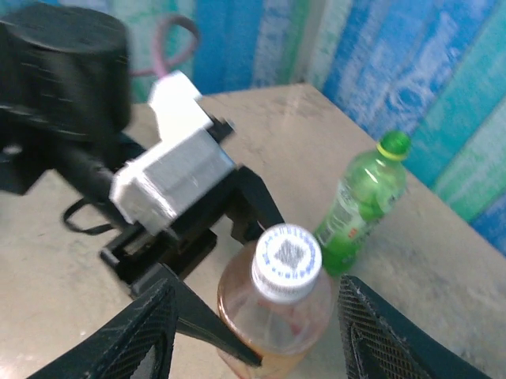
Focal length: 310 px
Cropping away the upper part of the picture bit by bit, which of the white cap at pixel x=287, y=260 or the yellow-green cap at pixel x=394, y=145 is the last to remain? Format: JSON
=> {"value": "the white cap"}
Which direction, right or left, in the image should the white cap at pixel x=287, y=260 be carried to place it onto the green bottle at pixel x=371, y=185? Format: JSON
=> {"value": "right"}
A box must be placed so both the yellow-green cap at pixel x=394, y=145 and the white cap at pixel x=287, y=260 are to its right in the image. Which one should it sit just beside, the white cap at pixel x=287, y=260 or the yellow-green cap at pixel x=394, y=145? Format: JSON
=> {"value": "the white cap"}
